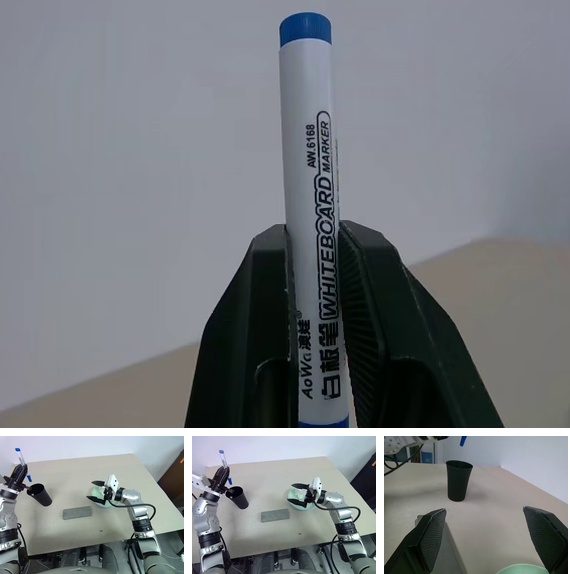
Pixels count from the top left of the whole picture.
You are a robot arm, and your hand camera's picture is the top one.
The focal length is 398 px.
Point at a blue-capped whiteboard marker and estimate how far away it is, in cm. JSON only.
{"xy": [313, 250], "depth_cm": 8.9}
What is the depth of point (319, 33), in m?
0.092
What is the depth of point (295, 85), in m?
0.092
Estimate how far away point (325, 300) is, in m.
0.089
